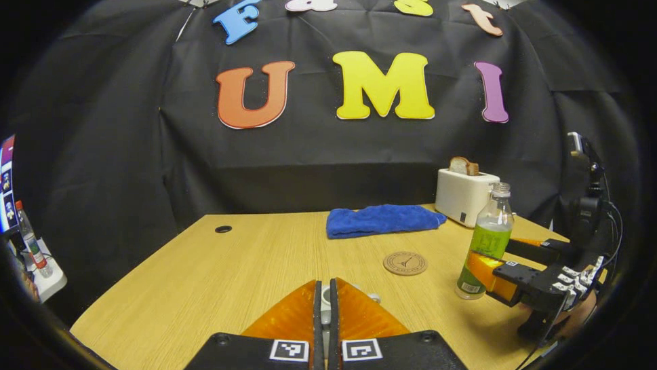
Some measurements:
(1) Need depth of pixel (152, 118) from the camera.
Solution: Pixel (152, 118) has a depth from the camera of 61.3cm.
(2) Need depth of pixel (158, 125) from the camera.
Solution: Pixel (158, 125) has a depth from the camera of 64.5cm.
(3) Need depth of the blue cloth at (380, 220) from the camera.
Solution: The blue cloth at (380, 220) has a depth from the camera of 56.5cm.
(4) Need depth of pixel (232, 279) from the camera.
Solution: Pixel (232, 279) has a depth from the camera of 33.4cm.
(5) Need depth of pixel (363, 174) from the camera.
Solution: Pixel (363, 174) has a depth from the camera of 70.1cm.
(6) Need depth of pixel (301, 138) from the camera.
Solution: Pixel (301, 138) has a depth from the camera of 69.7cm.
